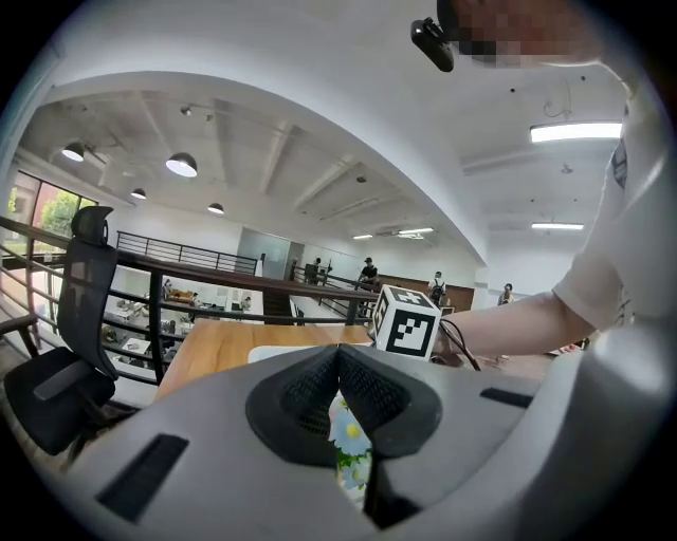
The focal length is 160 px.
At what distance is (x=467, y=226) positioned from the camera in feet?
7.618

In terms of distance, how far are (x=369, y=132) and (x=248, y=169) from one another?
184.76 inches

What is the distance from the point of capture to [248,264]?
602.0cm

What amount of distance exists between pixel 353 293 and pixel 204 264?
6.501 metres

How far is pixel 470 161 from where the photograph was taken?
206.3 centimetres

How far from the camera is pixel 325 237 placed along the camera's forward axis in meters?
6.717

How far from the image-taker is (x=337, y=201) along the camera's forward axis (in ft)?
17.686

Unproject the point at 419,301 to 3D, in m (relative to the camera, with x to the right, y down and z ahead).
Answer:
(0.099, 0.039, 0.176)

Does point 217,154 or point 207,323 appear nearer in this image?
point 207,323

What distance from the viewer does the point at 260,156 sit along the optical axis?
352.0 centimetres

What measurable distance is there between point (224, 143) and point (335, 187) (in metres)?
3.308

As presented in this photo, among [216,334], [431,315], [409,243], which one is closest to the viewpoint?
[431,315]

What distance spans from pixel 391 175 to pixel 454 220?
1333 millimetres

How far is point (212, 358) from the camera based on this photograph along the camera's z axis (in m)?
0.388

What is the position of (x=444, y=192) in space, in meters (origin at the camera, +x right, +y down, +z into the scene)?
(1.477, -1.045, 1.818)

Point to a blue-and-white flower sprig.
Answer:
[349,449]

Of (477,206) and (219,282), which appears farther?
(477,206)

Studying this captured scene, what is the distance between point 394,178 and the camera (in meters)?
1.398
